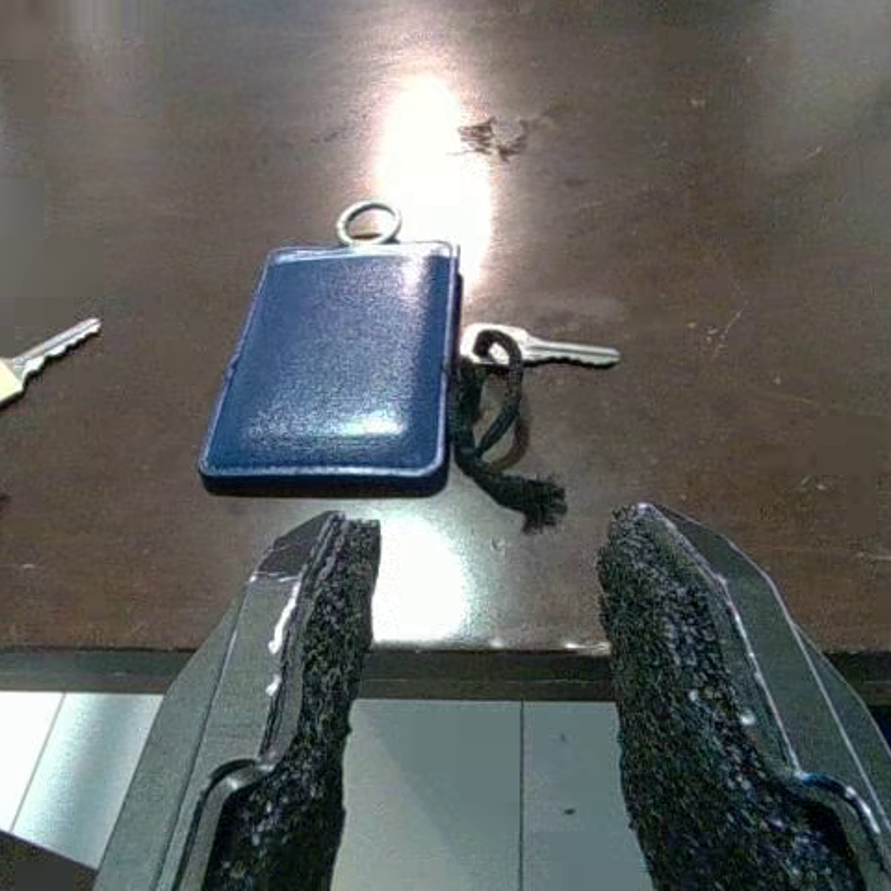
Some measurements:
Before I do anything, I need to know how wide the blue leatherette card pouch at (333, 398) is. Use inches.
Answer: 2.7 inches.
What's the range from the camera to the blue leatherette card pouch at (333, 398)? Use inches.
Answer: 8.7 inches.
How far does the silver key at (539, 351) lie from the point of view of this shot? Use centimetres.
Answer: 23.6 centimetres.
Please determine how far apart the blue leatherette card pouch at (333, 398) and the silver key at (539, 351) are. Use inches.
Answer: 2.6 inches.
